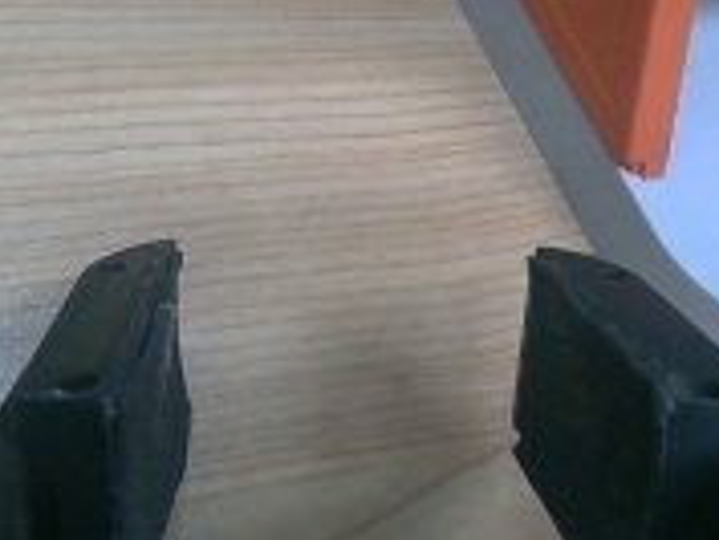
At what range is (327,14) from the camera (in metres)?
0.150

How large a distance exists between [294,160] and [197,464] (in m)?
0.049

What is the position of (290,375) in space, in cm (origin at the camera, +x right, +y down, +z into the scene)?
(-0.9, 1.4, 11.5)

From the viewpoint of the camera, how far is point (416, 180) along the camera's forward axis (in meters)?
0.137

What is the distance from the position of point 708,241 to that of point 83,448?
0.098 m

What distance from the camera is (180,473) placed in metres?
0.102

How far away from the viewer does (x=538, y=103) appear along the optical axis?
0.146 meters

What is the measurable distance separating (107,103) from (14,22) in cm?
2.0

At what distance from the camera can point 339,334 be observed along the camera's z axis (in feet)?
0.393

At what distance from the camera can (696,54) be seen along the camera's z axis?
16.0 cm

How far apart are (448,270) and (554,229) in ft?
0.068

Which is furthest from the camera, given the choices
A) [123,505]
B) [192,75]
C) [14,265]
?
[192,75]

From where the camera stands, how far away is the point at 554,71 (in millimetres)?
142

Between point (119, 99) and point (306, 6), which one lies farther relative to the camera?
point (306, 6)

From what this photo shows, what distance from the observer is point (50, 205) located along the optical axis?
0.117 meters

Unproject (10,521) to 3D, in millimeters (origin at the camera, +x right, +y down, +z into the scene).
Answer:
(-24, 17, 58)

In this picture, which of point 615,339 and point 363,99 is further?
point 363,99

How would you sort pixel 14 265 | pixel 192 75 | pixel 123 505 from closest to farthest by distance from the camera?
pixel 123 505, pixel 14 265, pixel 192 75

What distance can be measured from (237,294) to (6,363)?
1.23 inches

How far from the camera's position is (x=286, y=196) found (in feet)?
0.423

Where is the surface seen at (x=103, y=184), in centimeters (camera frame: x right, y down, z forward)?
(-3.6, -1.2, 12.1)

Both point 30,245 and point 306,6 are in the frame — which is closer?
point 30,245

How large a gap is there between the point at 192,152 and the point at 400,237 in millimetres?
33
